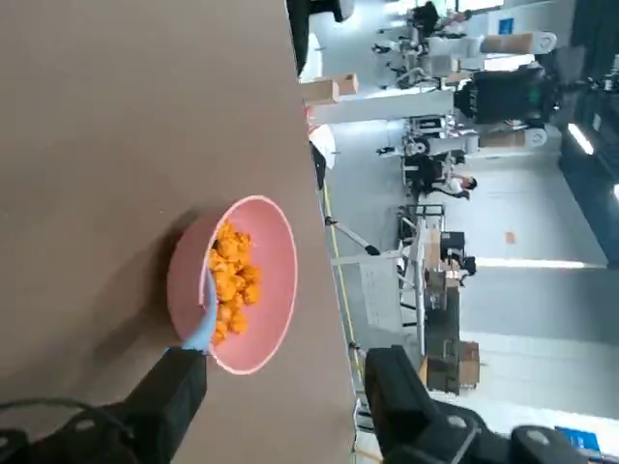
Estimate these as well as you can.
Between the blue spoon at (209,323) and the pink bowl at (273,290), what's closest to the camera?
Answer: The blue spoon.
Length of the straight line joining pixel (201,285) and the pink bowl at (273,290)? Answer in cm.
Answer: 12 centimeters.
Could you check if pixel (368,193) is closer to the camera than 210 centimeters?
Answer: No.
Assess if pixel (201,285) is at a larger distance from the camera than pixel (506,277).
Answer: No.
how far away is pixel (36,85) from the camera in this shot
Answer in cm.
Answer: 19 centimeters.
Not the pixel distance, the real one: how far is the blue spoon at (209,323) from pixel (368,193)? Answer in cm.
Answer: 417 centimeters.
